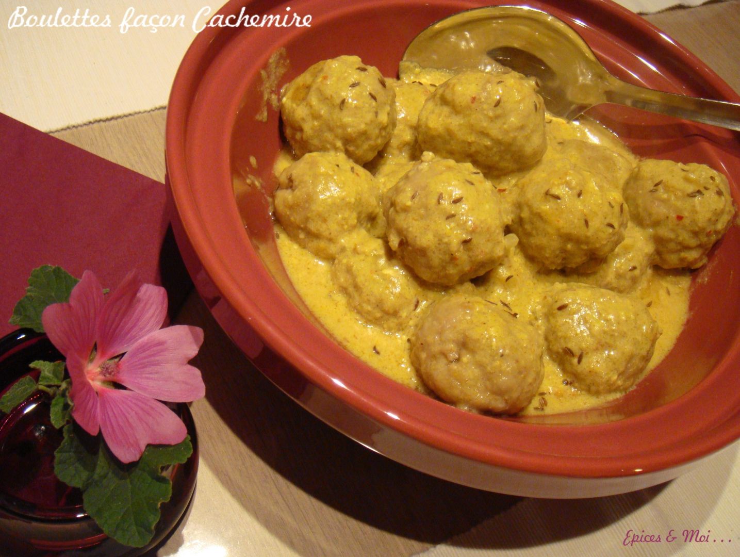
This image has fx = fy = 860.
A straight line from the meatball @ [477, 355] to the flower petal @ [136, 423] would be 14 cm long.
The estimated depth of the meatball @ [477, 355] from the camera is 35 cm.
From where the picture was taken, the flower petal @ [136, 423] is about 27 cm away.
